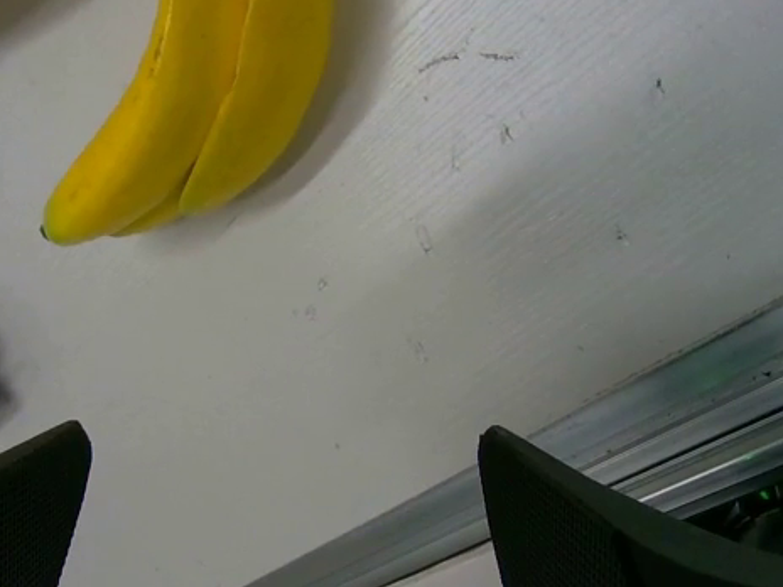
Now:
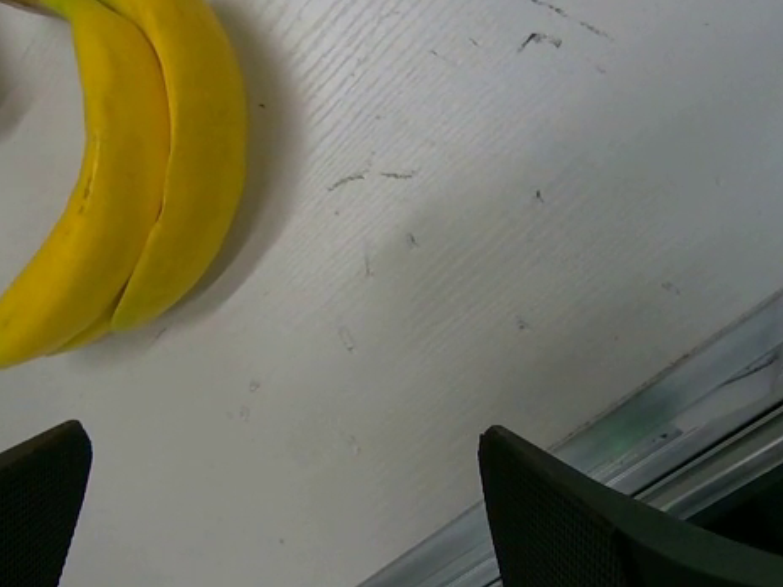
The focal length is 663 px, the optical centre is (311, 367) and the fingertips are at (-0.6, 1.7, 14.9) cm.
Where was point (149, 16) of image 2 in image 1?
out of view
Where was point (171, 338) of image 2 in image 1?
[243, 226]
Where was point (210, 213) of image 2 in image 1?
[287, 87]
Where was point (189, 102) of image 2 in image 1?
out of view
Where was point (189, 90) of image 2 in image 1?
out of view
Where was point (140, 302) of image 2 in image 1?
[209, 183]
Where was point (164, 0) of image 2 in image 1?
out of view
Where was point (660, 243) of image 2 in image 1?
out of view
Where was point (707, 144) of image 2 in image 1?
out of view
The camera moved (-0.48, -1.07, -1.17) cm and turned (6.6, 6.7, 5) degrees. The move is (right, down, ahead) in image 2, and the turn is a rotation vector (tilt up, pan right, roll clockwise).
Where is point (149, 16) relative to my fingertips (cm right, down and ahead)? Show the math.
In image 1: out of view, so can't triangulate
Depth ≈ 21.9 cm
Right of the camera ≈ -5.4 cm
Down from the camera ≈ -11.8 cm
From the fingertips = (right, down, depth) - fingertips = (-5.4, -11.8, 21.9) - (-0.6, 1.7, 14.9) = (-4.8, -13.5, 7.0) cm
Between the fingers? no
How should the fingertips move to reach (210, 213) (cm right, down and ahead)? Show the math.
In image 1: (287, 87)
Lens distortion: small
Corrected for the turn = (287, 87) rotated by (-6.6, -6.7, -5) degrees = (191, 177)
Parallax in y = 177 - 213 = -36 px
Pixels from centre = 177 - 367 = -190 px
Depth = (focal length · move down - pixels from centre · move ahead) / parallax = (663 · (-1.07) - (-190) · (-1.17)) / (-36) = (-709.41 - 222.3) / (-36) = -931.71 / (-36) = 25.9 cm
Right of the camera = (x - centre x) · depth / focal length = (210 - 311) · 25.9 / 663 = -3.9 cm
Down from the camera = (y - centre y) · depth / focal length = (213 - 367) · 25.9 / 663 = -6.0 cm
From the fingertips = (right, down, depth) - fingertips = (-3.9, -6.0, 25.9) - (-0.6, 1.7, 14.9) = (-3.3, -7.7, 11.0) cm
Between the fingers? no
